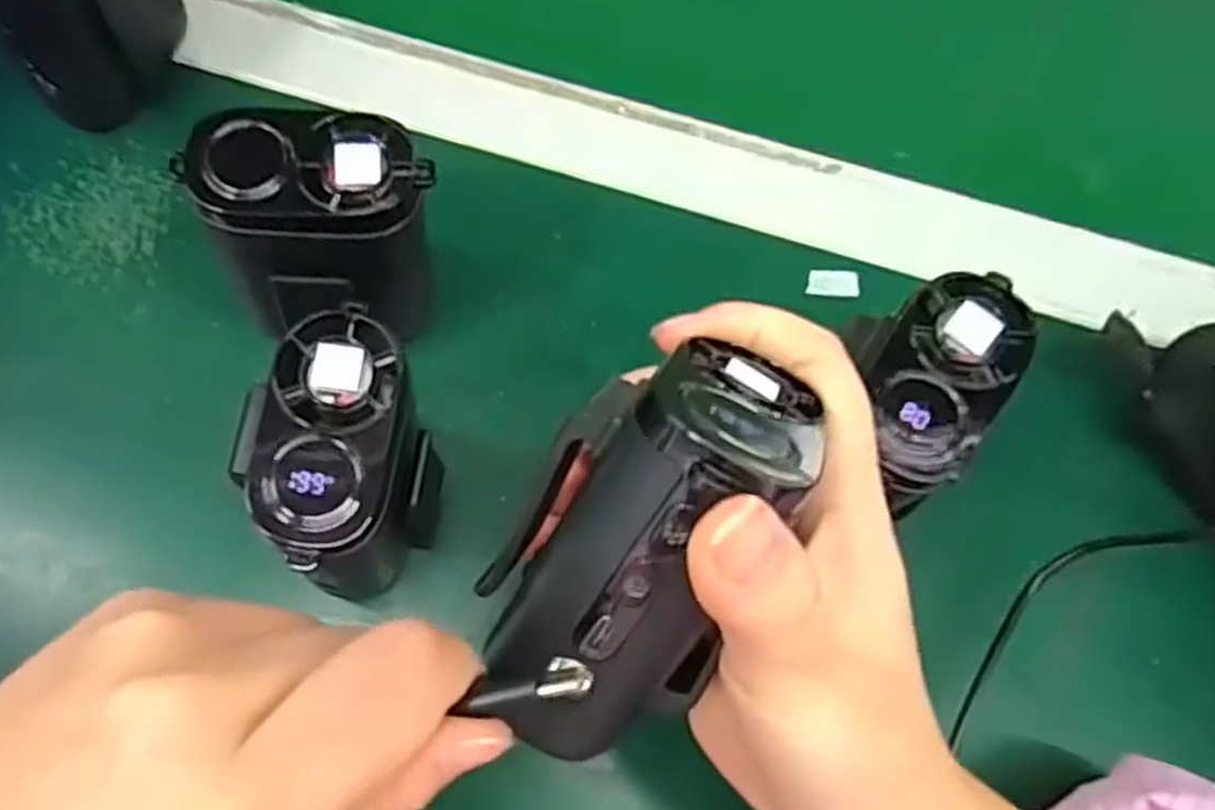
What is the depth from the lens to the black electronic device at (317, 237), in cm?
28.4
